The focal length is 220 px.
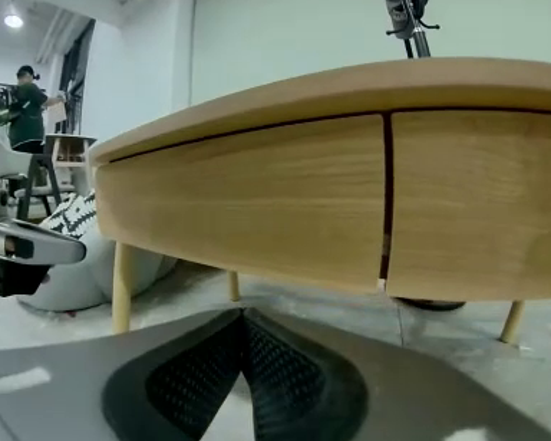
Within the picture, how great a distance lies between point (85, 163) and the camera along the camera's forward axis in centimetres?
189.0

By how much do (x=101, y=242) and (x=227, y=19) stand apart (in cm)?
207.3

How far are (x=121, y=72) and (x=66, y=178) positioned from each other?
1.459m

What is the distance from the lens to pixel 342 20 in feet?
3.645

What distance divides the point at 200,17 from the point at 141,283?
7.904 ft

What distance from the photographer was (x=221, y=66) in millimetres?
1536

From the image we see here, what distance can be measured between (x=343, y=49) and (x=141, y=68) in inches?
77.87

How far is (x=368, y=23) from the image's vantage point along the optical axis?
3.460 feet

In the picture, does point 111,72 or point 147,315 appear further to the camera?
point 111,72

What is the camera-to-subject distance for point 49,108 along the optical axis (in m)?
1.495

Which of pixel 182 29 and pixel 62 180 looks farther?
pixel 62 180

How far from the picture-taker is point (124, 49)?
180.7 centimetres

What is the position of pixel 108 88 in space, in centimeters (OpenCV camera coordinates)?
(-214.7, -171.6, 202.7)

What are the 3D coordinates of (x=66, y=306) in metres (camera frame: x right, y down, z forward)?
(-0.645, 0.296, 0.486)

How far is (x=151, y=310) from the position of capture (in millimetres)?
611

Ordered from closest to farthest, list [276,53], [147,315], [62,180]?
[147,315], [276,53], [62,180]

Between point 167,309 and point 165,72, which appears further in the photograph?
point 165,72

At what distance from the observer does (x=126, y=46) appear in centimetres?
177.2

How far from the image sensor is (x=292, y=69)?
1318 mm

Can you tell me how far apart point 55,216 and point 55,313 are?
45.5 cm

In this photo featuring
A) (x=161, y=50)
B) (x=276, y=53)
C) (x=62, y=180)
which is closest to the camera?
(x=276, y=53)

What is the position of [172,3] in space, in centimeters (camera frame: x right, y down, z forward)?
(-94.1, -214.0, 138.9)

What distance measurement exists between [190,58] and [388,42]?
168.9 cm
